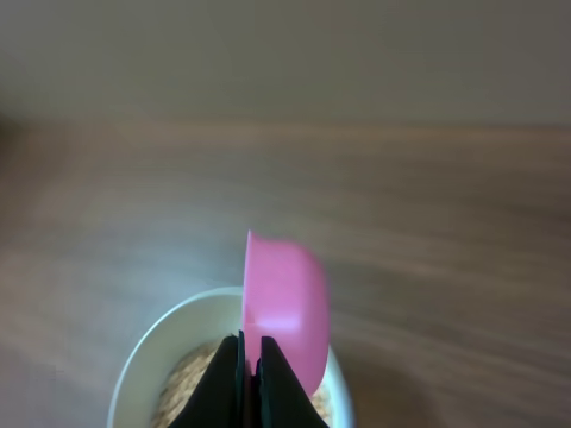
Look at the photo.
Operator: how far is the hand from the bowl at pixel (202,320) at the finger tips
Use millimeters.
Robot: Around 232mm, I'd say.
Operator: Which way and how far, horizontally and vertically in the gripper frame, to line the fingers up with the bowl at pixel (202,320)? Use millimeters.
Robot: It's 40mm to the left and 140mm down in the gripper's frame.
